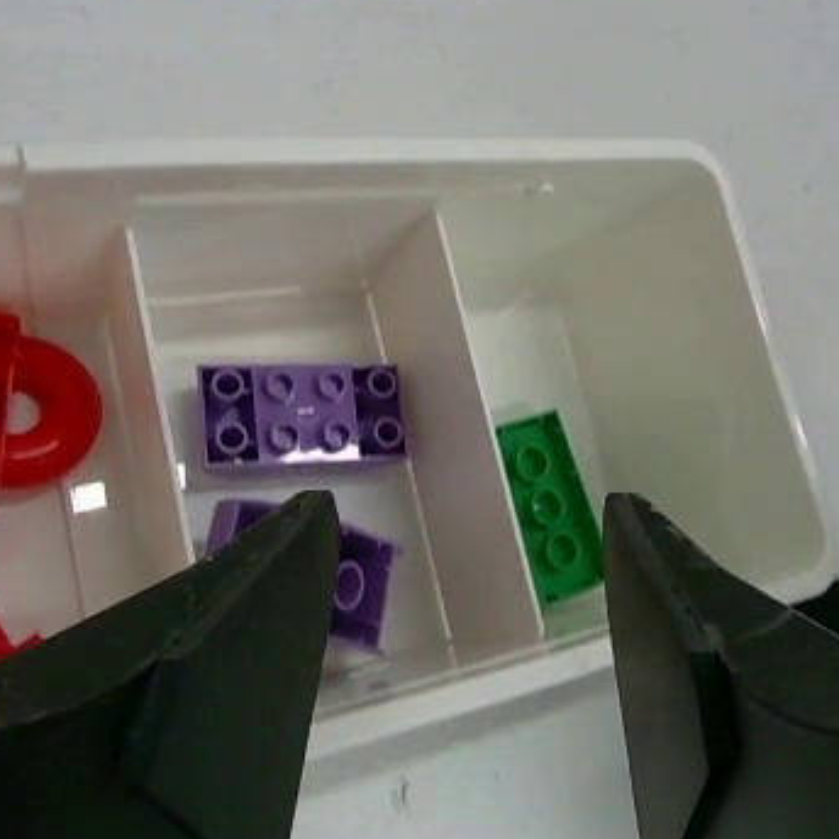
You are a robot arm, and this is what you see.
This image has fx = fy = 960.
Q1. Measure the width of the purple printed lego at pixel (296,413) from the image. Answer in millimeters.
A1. 31 mm.

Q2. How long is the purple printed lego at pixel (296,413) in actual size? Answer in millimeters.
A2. 59 mm.

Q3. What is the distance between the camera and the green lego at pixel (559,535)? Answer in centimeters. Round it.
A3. 33 cm.

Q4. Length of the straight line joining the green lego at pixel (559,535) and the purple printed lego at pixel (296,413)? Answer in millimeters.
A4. 100 mm.

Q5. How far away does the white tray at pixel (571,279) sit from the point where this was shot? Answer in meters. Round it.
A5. 0.35 m.

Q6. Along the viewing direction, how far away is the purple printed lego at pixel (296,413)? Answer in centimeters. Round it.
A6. 28 cm.

